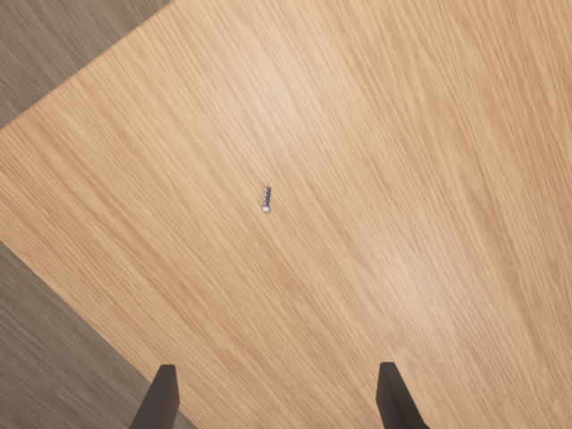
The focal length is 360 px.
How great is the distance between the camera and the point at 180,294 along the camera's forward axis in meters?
0.380

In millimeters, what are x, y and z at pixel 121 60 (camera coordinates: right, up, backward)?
(-131, 123, -292)

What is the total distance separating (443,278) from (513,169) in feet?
0.413

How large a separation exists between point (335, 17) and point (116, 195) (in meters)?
0.243

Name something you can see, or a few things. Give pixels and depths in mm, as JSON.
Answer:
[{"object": "bolt", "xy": [266, 199], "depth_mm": 335}]

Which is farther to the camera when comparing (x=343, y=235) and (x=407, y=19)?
(x=343, y=235)

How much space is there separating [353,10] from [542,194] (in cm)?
24.6

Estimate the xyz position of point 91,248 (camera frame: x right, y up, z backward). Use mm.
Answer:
(-190, -34, -357)

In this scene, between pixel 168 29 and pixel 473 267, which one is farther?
pixel 473 267

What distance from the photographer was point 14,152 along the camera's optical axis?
1.043 ft

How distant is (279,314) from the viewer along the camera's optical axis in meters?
0.394

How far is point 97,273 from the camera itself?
36.8cm

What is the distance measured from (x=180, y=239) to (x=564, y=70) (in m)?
0.370

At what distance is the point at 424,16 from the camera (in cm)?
28.6

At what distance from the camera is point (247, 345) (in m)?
0.409

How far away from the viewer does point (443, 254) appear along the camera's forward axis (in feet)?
1.215

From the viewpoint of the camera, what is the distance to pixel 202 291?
38.0 cm

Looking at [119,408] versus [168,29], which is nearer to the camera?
[168,29]
